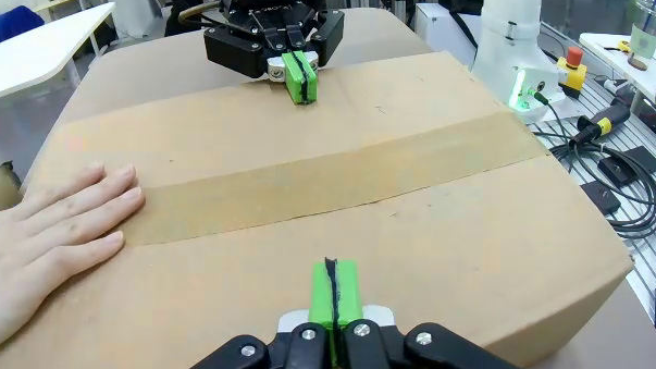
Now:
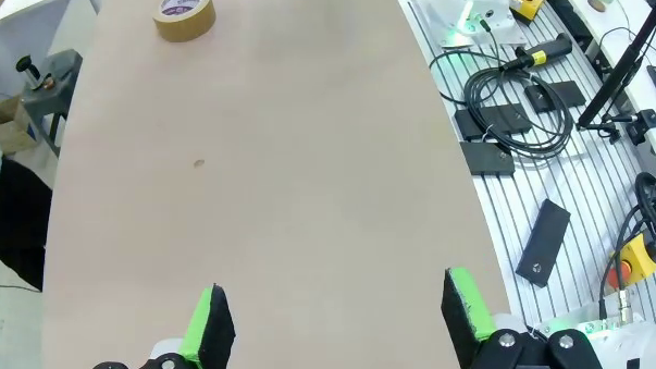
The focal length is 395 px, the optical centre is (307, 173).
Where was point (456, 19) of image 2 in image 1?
[508, 95]
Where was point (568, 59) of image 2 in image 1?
[627, 126]
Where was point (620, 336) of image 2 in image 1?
out of view
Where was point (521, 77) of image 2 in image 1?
[591, 151]
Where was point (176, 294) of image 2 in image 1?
out of view
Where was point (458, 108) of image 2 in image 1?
hidden
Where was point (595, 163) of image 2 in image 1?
out of view
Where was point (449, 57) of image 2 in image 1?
hidden
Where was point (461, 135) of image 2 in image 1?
hidden
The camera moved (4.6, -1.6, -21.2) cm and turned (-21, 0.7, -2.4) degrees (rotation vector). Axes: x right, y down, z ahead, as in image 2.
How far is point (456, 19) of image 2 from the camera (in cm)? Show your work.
Match in image 1: (508, 95)
Lens distortion: too large to triangulate
Estimated depth ≈ 78.1 cm
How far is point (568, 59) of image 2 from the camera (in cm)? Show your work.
Match in image 1: (627, 126)
Lens distortion: too large to triangulate
Estimated depth ≈ 77.8 cm
